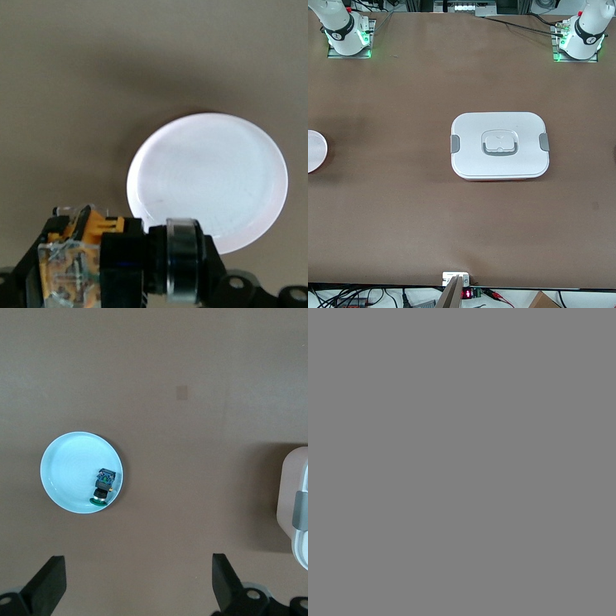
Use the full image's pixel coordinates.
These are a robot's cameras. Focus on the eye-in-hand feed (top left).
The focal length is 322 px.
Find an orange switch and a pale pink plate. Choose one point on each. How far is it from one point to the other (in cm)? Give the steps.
Orange switch: at (105, 268), depth ≈ 12.0 cm
Pale pink plate: at (213, 173), depth ≈ 38.0 cm
Difference across the image ≈ 9.3 cm
Depth difference = 38.0 − 12.0 = 26.0 cm
Total distance = √(difference across the image² + depth difference²) = √(9.3² + 26.0²) = 27.6 cm
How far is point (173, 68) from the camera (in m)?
0.345
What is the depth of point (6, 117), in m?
0.368
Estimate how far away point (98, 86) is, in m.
0.353
